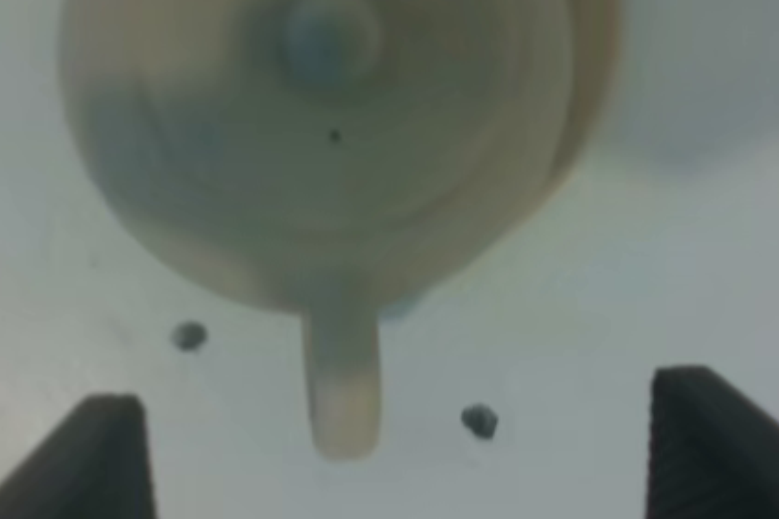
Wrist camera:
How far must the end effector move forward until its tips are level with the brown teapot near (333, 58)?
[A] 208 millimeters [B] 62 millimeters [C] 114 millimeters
[C]
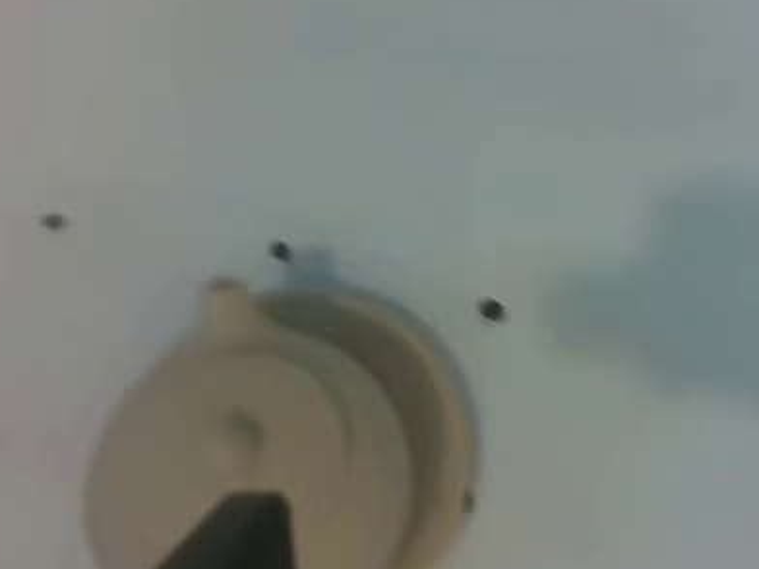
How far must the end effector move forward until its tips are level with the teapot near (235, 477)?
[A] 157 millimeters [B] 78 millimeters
[A]
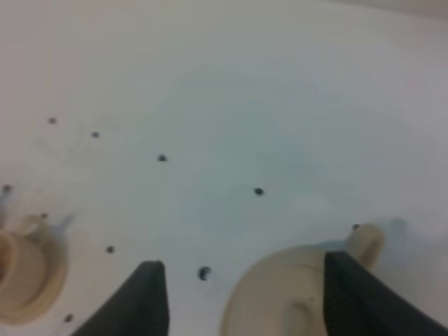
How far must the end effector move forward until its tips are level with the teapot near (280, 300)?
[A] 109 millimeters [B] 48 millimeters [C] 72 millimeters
[C]
